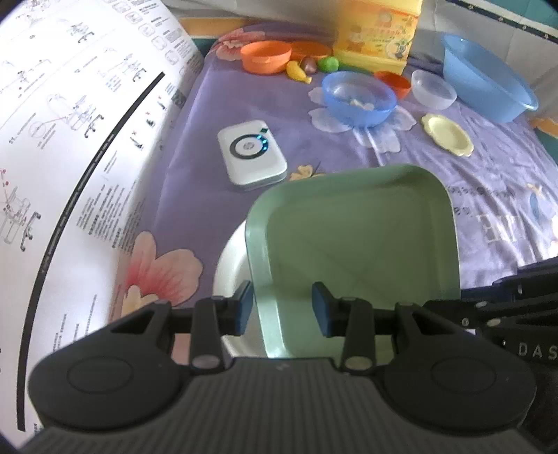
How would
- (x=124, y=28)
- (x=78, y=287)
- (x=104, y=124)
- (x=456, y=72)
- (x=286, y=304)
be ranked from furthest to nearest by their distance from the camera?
1. (x=456, y=72)
2. (x=124, y=28)
3. (x=104, y=124)
4. (x=78, y=287)
5. (x=286, y=304)

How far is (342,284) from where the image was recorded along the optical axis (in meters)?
0.16

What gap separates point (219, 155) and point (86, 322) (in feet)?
0.78

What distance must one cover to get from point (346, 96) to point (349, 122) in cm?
8.6

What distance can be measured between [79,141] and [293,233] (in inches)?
10.61

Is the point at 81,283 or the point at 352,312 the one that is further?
the point at 81,283

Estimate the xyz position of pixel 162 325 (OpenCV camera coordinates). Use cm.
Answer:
(-4.0, 3.4, 7.6)

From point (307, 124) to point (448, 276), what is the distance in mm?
257

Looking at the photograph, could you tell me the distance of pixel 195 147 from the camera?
30.0 cm

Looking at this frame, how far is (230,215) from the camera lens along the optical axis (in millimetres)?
253

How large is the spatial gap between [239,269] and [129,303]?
119 millimetres

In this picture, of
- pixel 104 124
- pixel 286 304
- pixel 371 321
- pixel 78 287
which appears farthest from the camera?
pixel 104 124

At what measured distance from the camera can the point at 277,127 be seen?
1.053ft

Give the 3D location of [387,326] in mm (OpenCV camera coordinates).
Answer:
(41, 39, 89)

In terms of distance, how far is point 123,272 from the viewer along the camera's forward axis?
244 mm

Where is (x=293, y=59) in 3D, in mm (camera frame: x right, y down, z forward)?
(23, -303, 410)

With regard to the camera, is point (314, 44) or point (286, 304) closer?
point (286, 304)

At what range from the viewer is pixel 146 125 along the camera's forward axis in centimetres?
31.6

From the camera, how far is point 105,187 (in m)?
0.25

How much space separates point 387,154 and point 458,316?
0.771 feet

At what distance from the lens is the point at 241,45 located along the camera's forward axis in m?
0.45

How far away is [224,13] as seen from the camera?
418mm

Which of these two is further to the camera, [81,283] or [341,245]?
[81,283]
